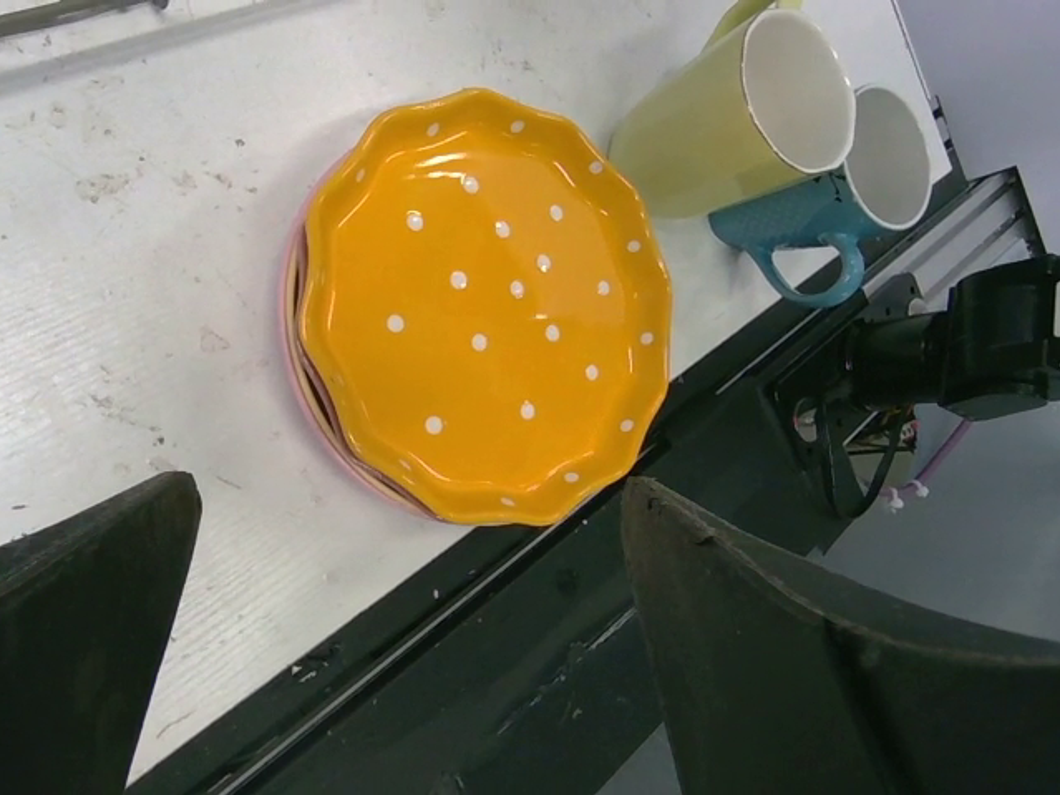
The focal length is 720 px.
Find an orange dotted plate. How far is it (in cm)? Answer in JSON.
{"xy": [486, 297], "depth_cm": 33.4}
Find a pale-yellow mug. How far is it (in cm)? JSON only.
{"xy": [742, 128], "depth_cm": 33.7}
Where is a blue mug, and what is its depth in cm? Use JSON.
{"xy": [863, 199], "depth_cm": 40.5}
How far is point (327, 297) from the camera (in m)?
0.292
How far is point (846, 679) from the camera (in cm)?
6.8
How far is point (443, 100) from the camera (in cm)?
31.4
